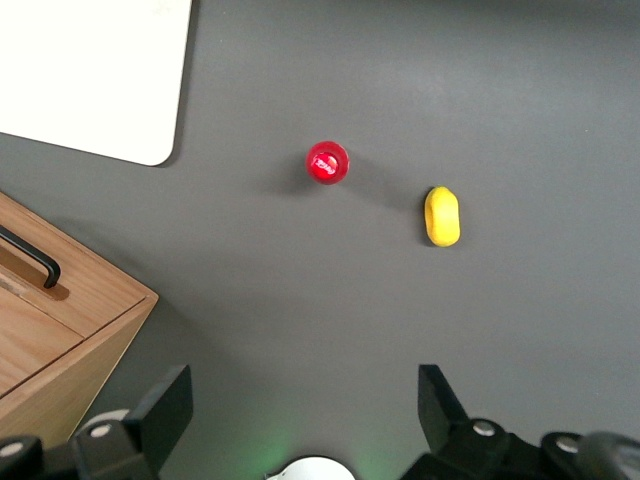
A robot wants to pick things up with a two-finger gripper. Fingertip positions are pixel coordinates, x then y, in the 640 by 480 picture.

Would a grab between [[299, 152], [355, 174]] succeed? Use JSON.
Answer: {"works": true}

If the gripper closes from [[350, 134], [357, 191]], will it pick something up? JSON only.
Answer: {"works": false, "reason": "slips"}

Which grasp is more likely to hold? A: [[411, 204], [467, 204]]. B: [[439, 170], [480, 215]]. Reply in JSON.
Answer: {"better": "A", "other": "misses"}

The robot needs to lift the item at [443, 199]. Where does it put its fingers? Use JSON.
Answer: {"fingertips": [[417, 217], [460, 213]]}

